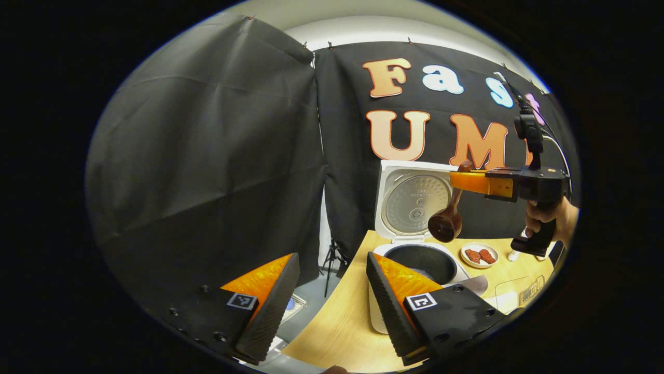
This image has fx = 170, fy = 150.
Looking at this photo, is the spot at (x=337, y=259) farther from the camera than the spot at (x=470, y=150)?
yes
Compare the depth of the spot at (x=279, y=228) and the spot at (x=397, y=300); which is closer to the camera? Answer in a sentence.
In the comparison between the spot at (x=279, y=228) and the spot at (x=397, y=300), the closer to the camera is the spot at (x=397, y=300).
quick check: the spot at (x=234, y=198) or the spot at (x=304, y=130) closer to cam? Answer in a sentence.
Weighing the spot at (x=234, y=198) against the spot at (x=304, y=130) for camera distance, the nearer is the spot at (x=234, y=198).
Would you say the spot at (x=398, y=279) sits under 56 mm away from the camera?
no
